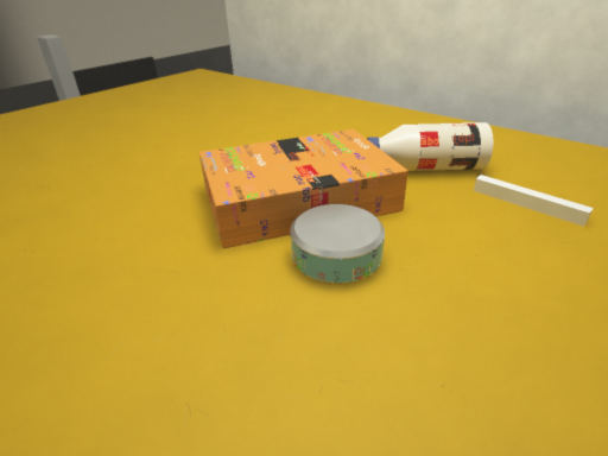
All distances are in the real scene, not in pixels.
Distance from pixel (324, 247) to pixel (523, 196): 254mm
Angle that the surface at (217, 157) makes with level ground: 0°
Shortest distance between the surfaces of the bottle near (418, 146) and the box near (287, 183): 5mm
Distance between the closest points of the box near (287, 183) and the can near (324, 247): 7mm
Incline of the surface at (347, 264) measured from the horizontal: 89°
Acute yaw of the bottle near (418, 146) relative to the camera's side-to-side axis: 0°
